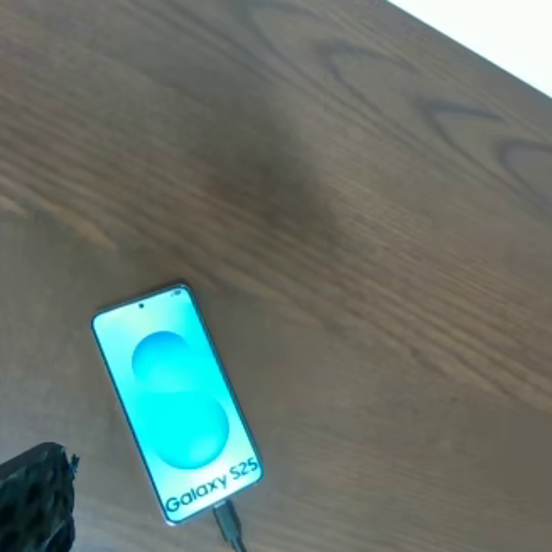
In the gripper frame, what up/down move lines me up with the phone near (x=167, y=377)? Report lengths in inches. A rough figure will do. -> 6 inches down
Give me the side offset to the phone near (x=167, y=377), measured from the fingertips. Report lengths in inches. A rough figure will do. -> 4 inches left
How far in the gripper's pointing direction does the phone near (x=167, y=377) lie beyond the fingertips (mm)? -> approximately 228 millimetres
